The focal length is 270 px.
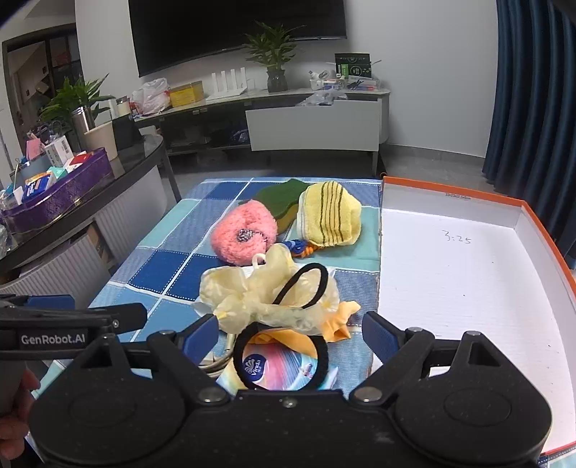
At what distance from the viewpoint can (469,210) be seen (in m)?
0.308

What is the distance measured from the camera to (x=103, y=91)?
1479 millimetres

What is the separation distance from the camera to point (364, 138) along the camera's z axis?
1.057 meters

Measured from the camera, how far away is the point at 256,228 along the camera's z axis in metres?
0.289

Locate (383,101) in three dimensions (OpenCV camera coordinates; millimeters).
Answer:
(426, -700, 1048)

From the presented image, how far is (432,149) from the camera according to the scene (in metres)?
1.406

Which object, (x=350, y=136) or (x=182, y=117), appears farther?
(x=182, y=117)

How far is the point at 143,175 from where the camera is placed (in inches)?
20.86

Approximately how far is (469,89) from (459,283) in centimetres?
152.8

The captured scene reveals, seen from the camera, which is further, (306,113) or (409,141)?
(409,141)

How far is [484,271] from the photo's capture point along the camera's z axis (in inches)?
9.68

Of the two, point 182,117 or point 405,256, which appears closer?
point 405,256

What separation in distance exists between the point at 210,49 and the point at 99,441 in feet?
5.717

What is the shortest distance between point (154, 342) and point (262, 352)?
0.390 feet

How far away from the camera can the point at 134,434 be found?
0.124 feet

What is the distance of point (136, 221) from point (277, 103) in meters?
0.889

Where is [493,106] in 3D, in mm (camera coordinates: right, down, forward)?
(1199, -870, 1069)

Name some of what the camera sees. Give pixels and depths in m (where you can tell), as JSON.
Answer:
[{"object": "shallow orange-rimmed white box", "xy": [468, 274], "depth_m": 0.248}, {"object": "TV cabinet", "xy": [313, 122], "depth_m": 1.062}, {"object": "tissue packet", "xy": [281, 367], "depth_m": 0.179}, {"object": "pink fluffy puff", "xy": [245, 236], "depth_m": 0.279}, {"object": "yellow striped towel", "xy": [329, 214], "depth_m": 0.287}, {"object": "black hair band", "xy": [302, 284]}]
